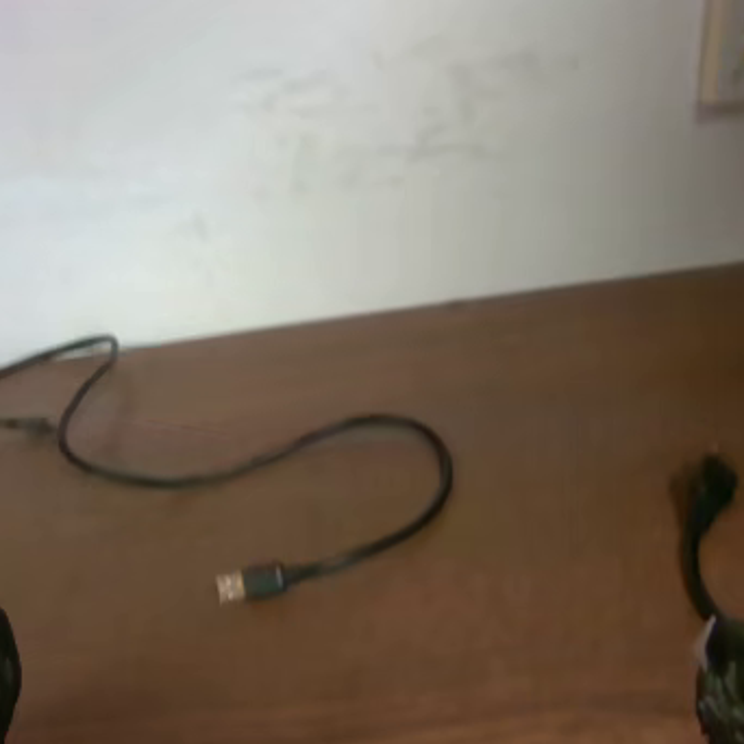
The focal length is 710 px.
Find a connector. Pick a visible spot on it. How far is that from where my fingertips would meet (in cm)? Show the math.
Where the fingertips would meet: pixel (361, 648), depth ≈ 9.5 cm
Connector: pixel (255, 584), depth ≈ 34.4 cm
Ahead = object depth - fingertip depth = 34.4 - 9.5 = 24.9 cm
Right of the fingertips ≈ -5.2 cm
Down from the fingertips ≈ 6.0 cm
Distance = sqrt(ahead^2 + right^2 + down^2) = sqrt(24.9^2 + (-5.2)^2 + 6.0^2) = 26.1 cm
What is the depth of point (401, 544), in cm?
36.5
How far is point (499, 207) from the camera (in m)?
0.596
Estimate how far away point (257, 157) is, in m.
0.561
